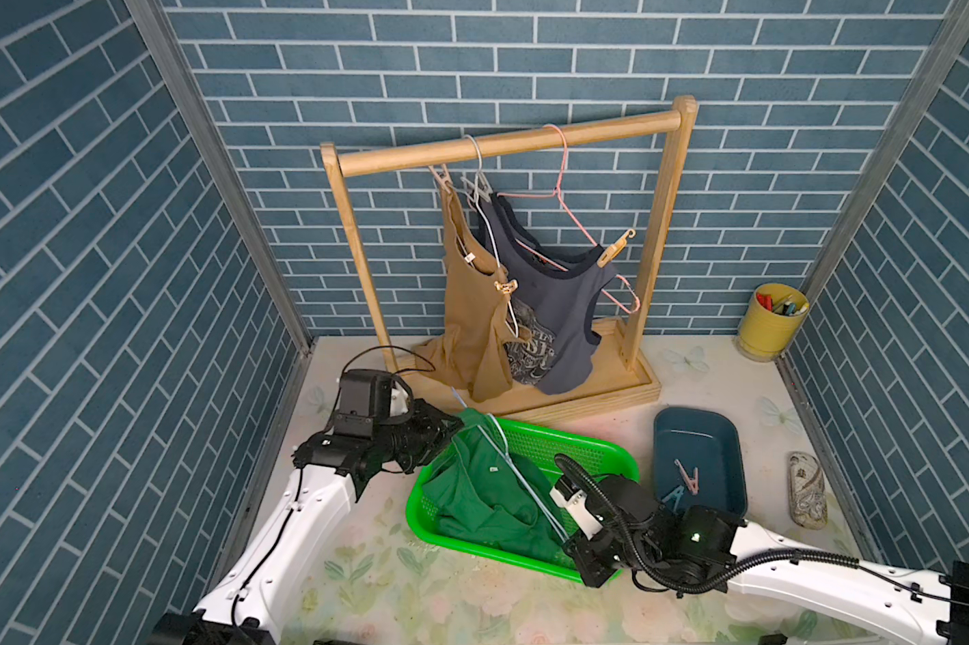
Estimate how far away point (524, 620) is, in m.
0.827
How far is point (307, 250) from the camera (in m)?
1.073
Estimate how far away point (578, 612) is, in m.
0.835
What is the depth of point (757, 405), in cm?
111.9
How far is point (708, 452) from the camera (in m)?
1.028
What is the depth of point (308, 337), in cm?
125.4
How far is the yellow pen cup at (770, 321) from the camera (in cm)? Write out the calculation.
Real size ≈ 12.7 cm
Endpoints: (746, 309), (794, 333)
Size in pixels = √((794 - 746)² + (333 - 309)²) = 54 px
Focal length ≈ 500 px
Distance from the camera = focal length · real size / size in pixels = 500 · 12.7 / 54 = 117.6 cm
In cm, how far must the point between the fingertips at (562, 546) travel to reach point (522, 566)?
7.3
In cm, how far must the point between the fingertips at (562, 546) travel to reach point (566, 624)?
15.7
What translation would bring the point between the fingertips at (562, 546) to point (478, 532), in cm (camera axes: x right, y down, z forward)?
-13.6, 0.4, 8.7
